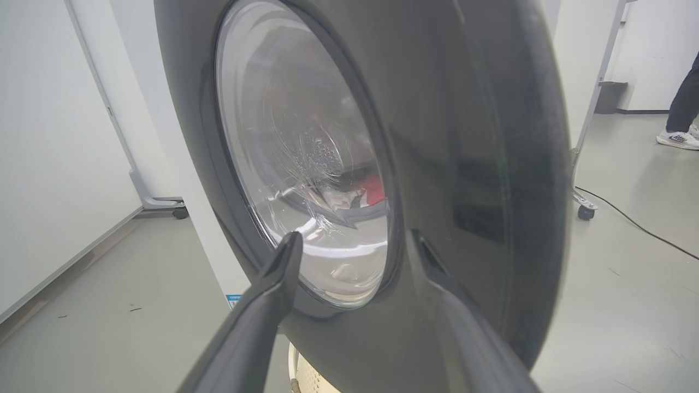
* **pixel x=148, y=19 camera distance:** 292 mm
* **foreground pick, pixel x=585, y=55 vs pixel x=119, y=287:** pixel x=119, y=287
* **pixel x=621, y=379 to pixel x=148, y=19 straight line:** 1030 mm
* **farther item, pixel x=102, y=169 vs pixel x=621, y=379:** pixel x=102, y=169
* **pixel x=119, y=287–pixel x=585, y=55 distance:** 1470 mm
